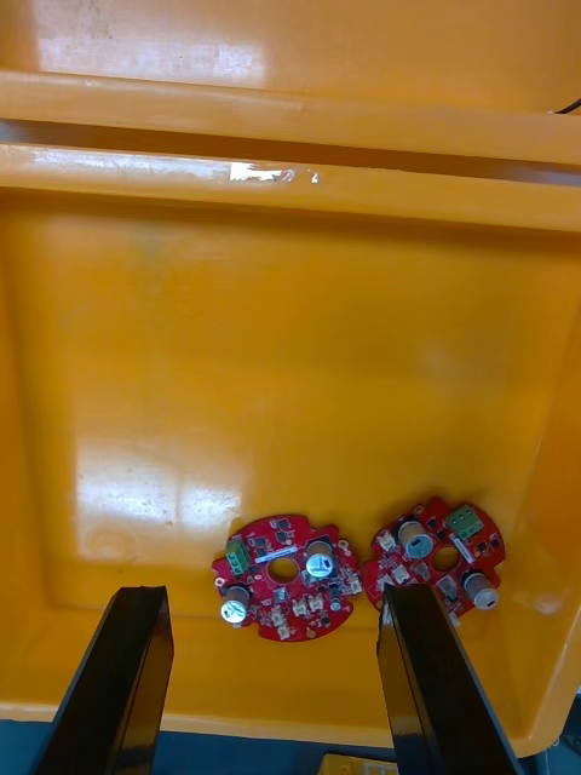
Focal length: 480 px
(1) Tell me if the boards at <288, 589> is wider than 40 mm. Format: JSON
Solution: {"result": true}
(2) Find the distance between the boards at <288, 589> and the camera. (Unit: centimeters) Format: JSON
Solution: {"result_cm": 30.2}
